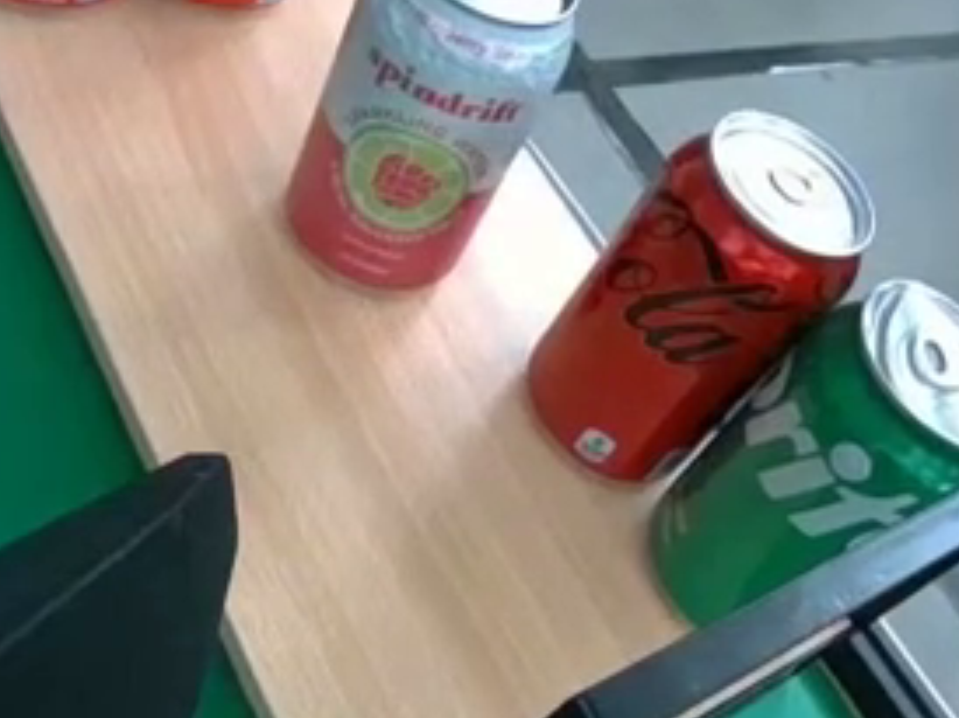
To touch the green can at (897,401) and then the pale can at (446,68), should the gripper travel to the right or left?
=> left
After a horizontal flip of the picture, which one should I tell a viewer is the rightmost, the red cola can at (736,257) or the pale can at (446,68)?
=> the pale can
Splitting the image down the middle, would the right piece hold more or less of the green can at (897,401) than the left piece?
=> more
